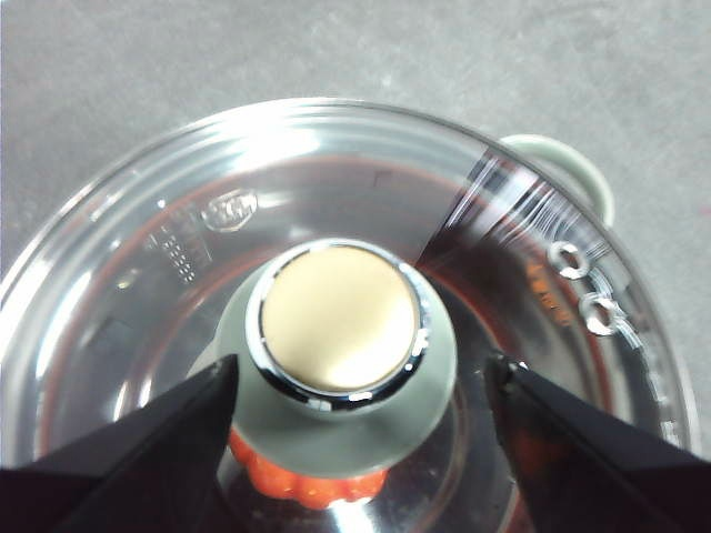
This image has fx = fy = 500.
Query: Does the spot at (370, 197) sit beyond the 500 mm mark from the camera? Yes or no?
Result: No.
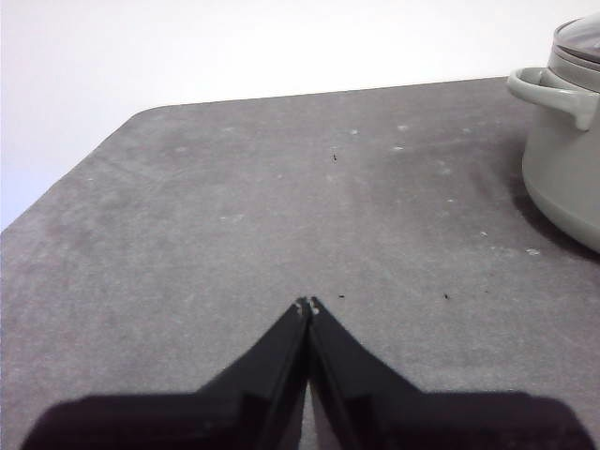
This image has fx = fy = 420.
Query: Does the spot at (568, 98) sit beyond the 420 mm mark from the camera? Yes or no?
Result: No.
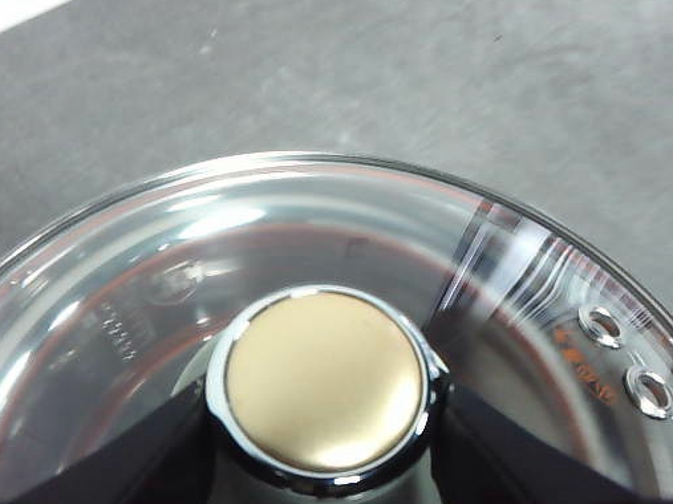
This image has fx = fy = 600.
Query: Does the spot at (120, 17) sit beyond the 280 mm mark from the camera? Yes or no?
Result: Yes.
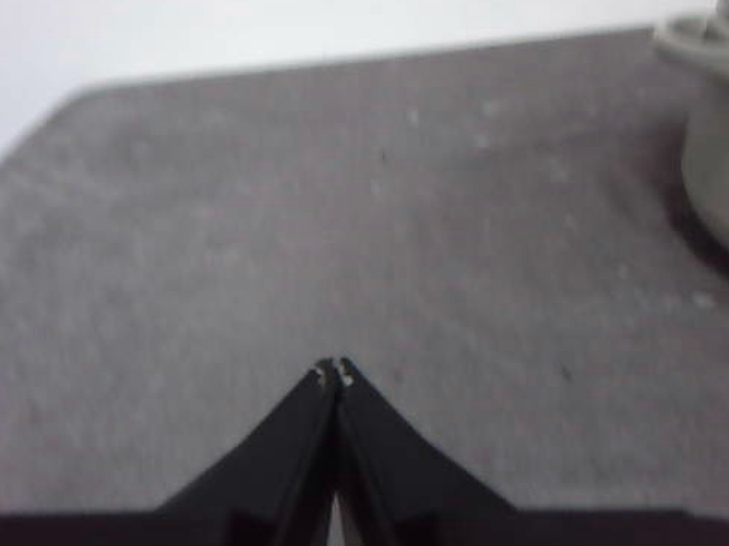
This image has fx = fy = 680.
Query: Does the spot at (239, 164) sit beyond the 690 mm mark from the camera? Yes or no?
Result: No.
